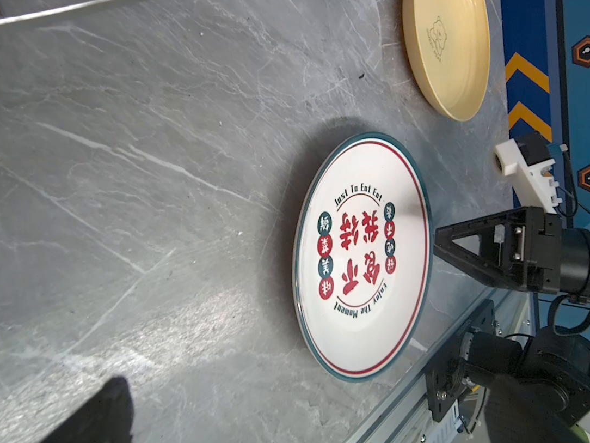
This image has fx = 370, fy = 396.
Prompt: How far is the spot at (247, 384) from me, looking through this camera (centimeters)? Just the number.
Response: 26.7

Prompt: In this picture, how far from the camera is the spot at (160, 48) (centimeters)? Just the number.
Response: 20.9

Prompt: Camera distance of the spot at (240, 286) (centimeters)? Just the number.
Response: 25.8

